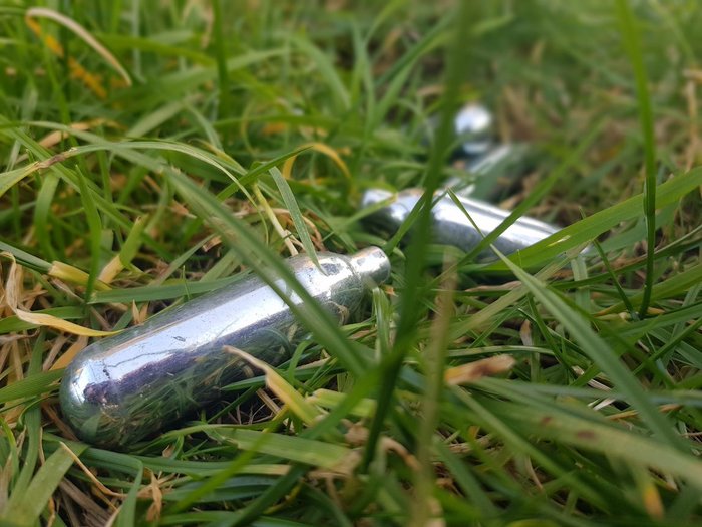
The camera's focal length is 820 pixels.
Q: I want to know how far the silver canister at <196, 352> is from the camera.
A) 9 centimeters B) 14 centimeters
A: B
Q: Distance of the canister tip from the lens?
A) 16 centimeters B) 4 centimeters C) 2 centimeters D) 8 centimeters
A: A
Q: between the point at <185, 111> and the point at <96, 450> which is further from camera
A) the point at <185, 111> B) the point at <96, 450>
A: A
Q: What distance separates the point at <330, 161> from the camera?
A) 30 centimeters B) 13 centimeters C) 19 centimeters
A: C
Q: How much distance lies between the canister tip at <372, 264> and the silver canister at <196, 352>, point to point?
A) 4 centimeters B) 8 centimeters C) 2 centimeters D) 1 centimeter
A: A
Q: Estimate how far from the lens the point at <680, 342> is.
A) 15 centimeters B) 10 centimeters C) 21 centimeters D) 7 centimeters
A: A
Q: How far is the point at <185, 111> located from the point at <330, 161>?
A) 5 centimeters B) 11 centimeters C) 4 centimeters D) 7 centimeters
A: C
